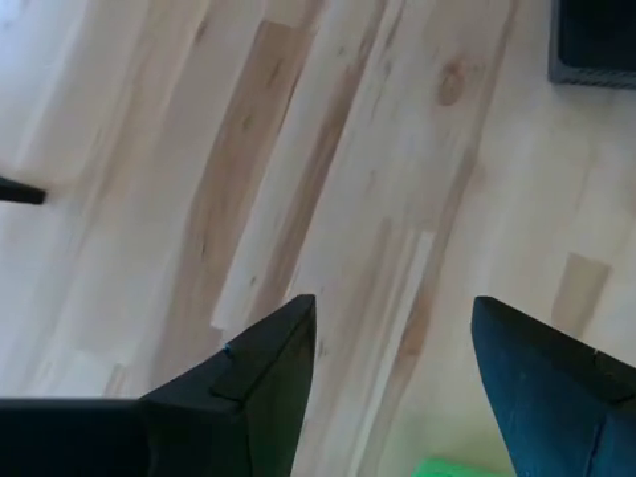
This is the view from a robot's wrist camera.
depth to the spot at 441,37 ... 0.32 metres
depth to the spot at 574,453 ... 0.06 metres
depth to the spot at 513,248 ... 0.30 metres
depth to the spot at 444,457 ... 0.29 metres
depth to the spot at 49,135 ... 0.35 metres
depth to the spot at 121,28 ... 0.35 metres
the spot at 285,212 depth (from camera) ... 0.32 metres
